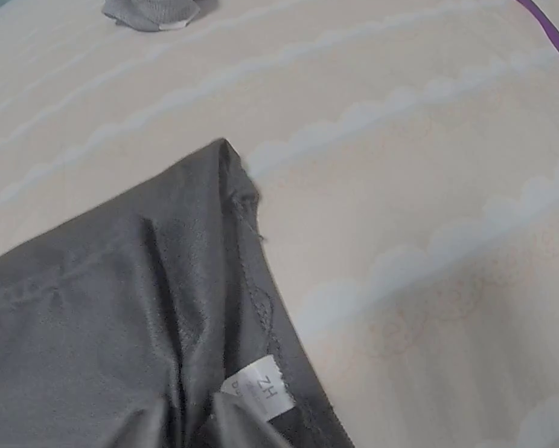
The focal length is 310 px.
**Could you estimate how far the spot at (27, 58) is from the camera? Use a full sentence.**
The spot at (27, 58) appears at a camera distance of 28.5 cm.

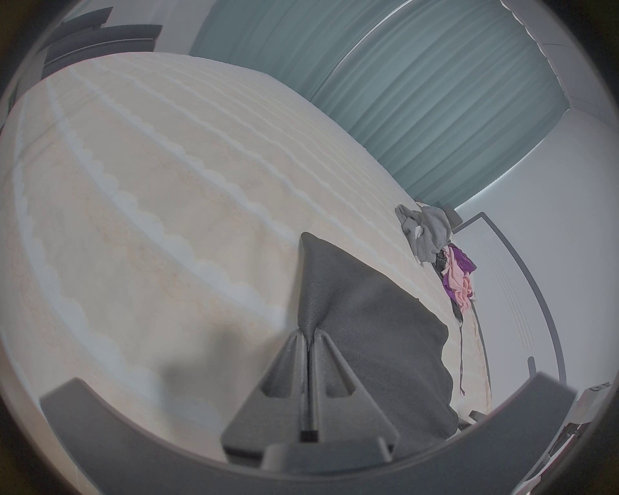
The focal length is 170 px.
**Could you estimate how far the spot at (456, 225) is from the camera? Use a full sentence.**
The spot at (456, 225) appears at a camera distance of 118.2 cm.

